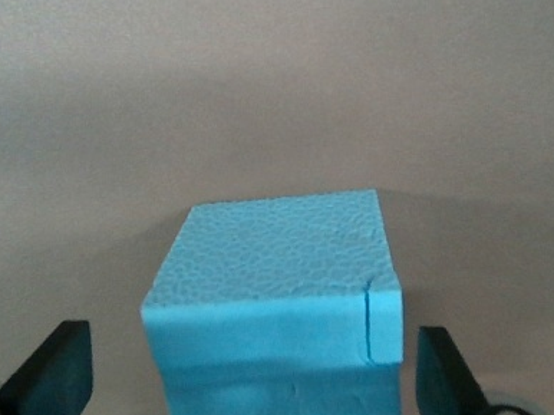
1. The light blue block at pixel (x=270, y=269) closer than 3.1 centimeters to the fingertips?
no
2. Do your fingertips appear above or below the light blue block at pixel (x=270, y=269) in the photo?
below
